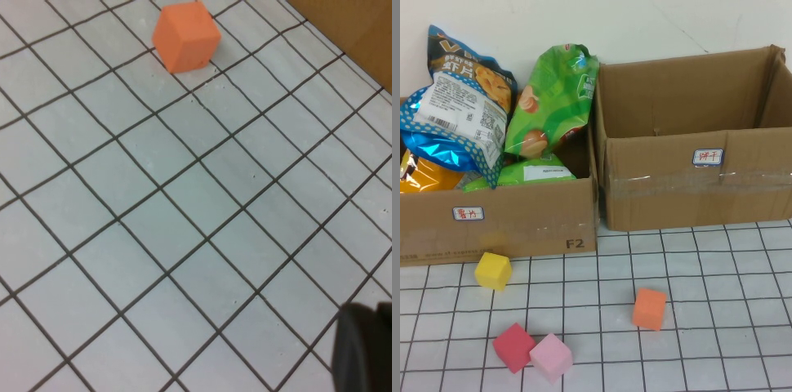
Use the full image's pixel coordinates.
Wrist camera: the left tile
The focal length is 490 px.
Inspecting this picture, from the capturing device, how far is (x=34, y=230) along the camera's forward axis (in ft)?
0.98

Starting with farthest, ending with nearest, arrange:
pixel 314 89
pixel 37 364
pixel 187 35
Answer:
1. pixel 314 89
2. pixel 187 35
3. pixel 37 364

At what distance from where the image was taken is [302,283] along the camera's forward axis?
1.133 ft

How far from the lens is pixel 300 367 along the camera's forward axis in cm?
31.6

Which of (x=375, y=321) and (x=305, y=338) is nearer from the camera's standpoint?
(x=375, y=321)

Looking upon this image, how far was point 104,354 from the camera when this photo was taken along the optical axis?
0.28m

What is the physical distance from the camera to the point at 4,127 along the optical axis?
324mm

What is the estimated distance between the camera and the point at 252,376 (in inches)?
11.92

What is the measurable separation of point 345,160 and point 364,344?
33.6 centimetres

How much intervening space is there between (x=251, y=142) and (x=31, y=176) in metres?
0.17

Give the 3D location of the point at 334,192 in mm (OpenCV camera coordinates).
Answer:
(108, -2, 394)

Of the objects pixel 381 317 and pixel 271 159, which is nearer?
pixel 381 317

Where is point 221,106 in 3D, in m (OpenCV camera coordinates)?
(0.020, -0.072, 0.398)

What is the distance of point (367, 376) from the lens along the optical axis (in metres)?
0.09

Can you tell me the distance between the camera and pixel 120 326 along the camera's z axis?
289 millimetres

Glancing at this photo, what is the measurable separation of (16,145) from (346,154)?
10.24 inches

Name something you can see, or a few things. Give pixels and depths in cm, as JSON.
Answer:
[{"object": "orange cube", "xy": [187, 37], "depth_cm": 36.7}]

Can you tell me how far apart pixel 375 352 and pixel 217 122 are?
31.0cm
